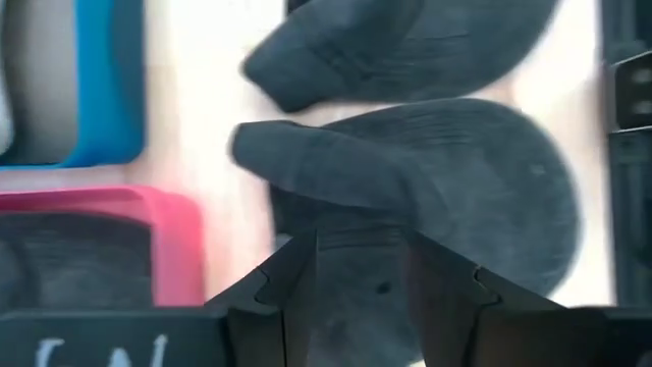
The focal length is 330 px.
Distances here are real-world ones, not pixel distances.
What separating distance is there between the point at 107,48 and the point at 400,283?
0.221 meters

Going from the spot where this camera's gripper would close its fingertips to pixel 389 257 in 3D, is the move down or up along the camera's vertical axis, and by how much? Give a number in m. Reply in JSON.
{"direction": "down", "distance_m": 0.026}

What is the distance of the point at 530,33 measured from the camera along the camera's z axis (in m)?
0.208

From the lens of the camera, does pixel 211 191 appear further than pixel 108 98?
Yes

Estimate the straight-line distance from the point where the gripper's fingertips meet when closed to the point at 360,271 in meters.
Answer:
0.114

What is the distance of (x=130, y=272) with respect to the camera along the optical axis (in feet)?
0.771

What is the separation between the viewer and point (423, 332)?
0.085 m

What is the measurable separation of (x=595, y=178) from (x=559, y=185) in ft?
0.140

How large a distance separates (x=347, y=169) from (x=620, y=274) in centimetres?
20.7

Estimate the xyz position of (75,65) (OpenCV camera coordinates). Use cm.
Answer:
(-15.6, -7.4, 20.1)

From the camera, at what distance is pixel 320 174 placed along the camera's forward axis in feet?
0.601

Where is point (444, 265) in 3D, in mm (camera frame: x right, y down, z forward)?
(27, 18, 76)

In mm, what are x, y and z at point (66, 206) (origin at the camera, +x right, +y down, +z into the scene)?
(-191, 15, 238)

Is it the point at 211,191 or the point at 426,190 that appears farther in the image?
the point at 211,191

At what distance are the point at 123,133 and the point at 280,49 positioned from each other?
116mm

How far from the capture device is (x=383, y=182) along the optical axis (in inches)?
7.05

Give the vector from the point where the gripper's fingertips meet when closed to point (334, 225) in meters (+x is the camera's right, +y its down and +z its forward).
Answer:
(-0.006, 0.007, 0.112)

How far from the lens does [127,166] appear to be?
0.800 feet

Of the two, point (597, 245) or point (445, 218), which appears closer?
point (445, 218)

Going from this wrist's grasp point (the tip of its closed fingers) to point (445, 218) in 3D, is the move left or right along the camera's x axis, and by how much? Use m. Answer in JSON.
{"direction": "right", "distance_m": 0.059}

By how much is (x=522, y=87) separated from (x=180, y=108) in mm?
245

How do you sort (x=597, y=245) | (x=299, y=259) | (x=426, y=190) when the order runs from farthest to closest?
1. (x=597, y=245)
2. (x=426, y=190)
3. (x=299, y=259)

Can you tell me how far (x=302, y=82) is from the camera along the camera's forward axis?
0.641 ft

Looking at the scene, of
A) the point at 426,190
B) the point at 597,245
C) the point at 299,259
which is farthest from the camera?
the point at 597,245

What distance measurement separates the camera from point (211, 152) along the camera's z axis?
0.241m

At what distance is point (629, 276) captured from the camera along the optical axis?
0.223 meters

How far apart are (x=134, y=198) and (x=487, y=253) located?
241 mm
